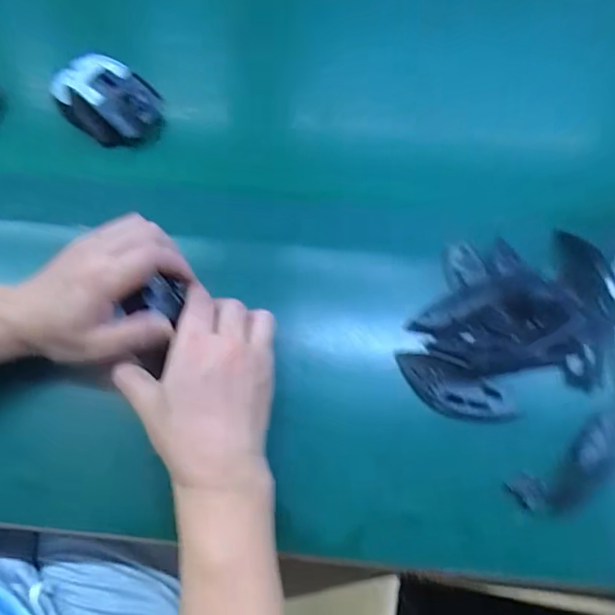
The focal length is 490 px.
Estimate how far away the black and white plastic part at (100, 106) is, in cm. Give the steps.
Opposite edges: (66, 66), (157, 139)
True span ≈ 11.9 cm
Apparent span = √((157 − 66)² + (139 − 66)²) = 117 px
Depth = focal length × true span / apparent span = 490 × 11.9 / 117 = 49.8 cm
